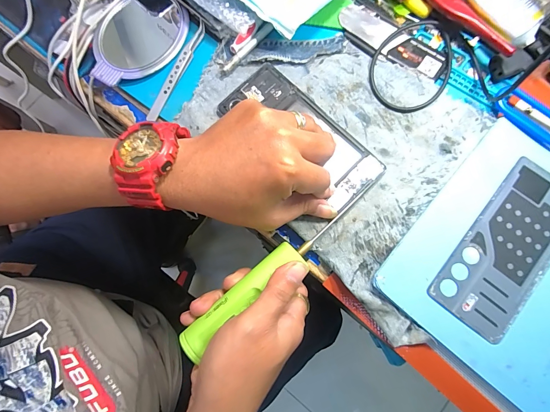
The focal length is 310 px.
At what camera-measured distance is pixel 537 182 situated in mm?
283

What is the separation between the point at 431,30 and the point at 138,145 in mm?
308

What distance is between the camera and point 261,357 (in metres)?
0.21

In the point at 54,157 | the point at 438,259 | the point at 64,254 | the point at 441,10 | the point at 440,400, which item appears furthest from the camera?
the point at 440,400

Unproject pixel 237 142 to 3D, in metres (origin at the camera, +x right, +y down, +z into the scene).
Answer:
(-0.028, -0.046, 0.224)

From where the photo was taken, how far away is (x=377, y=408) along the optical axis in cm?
100.8

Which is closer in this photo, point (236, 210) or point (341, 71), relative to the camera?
point (236, 210)

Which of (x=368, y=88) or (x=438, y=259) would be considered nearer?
(x=438, y=259)

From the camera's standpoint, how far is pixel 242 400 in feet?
0.69

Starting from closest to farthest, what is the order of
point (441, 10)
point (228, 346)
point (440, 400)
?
point (228, 346), point (441, 10), point (440, 400)

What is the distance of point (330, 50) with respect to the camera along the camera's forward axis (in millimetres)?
316

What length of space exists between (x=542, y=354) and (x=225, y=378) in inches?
10.38

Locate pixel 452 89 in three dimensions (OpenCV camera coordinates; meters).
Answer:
(0.175, -0.115, 0.302)

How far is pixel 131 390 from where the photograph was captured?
0.30 metres

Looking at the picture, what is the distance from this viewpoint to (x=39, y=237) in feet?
1.57

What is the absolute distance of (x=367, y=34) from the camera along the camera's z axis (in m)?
0.32

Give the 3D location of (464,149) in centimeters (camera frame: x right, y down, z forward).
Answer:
(18.1, -5.4, 29.2)

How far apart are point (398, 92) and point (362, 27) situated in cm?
8.0

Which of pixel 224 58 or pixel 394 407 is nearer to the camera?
pixel 224 58

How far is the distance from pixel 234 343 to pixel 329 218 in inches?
5.22

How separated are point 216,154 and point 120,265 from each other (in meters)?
0.43

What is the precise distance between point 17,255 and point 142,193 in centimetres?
37.2

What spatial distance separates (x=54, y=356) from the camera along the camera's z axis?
0.28m
